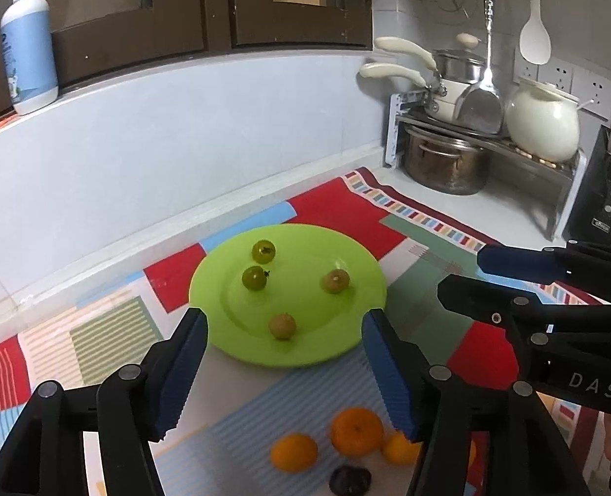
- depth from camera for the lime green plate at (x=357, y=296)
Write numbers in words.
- Thirty-three centimetres.
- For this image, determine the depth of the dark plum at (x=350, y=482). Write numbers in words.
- Seventeen centimetres.
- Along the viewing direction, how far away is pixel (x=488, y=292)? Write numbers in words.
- Twelve centimetres.
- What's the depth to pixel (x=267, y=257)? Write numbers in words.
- Thirty-eight centimetres.
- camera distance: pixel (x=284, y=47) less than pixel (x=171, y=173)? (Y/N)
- N.
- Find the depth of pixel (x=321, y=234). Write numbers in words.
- Forty-one centimetres.
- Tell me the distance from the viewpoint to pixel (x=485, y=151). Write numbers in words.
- Forty-nine centimetres.
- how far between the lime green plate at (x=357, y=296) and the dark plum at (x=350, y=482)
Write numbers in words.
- Twenty centimetres.
